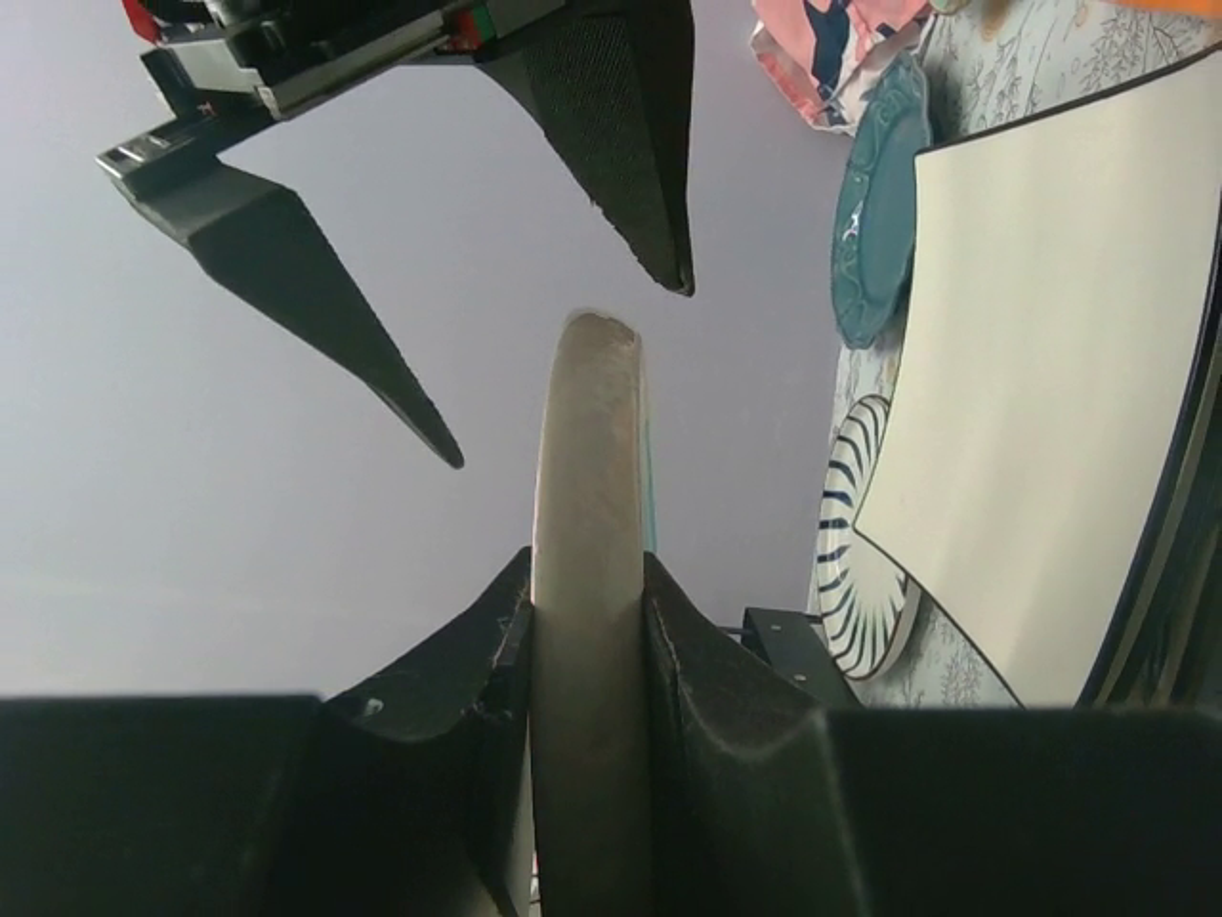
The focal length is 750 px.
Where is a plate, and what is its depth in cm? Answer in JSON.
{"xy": [875, 209], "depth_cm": 58.2}
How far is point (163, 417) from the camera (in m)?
0.757
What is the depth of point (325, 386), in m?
0.747
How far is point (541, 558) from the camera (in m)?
0.114
